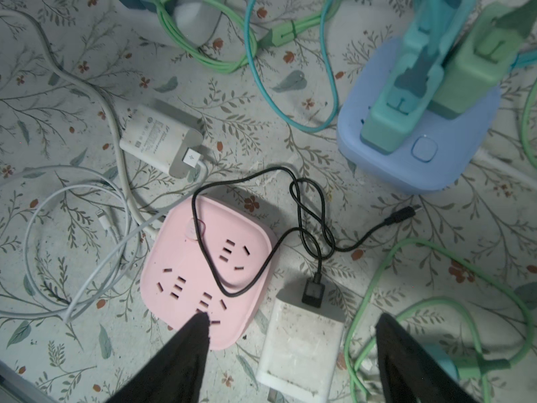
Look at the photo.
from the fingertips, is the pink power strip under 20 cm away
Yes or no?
yes
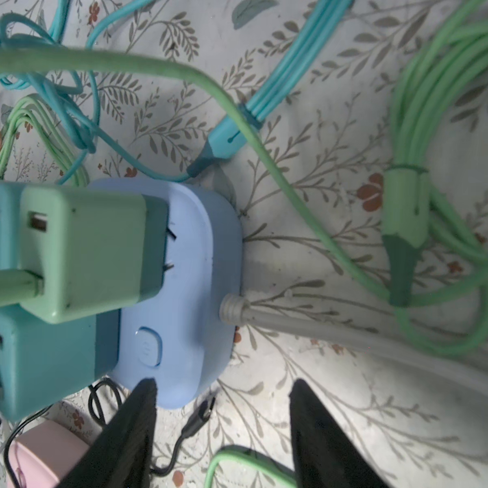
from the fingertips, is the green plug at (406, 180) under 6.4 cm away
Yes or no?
no
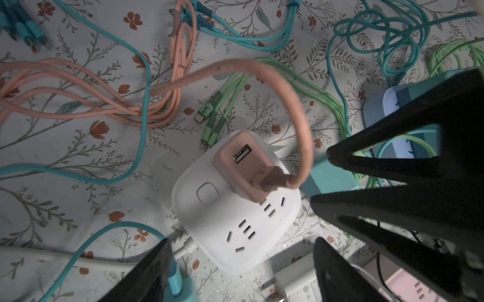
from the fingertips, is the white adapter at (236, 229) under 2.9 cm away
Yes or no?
no
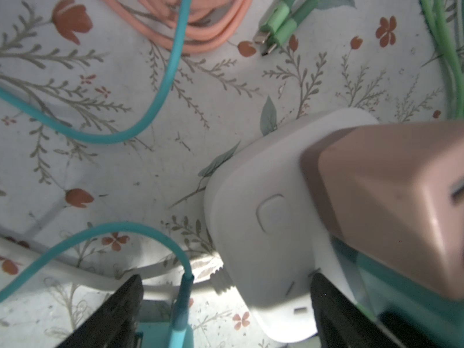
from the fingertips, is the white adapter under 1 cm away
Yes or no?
no
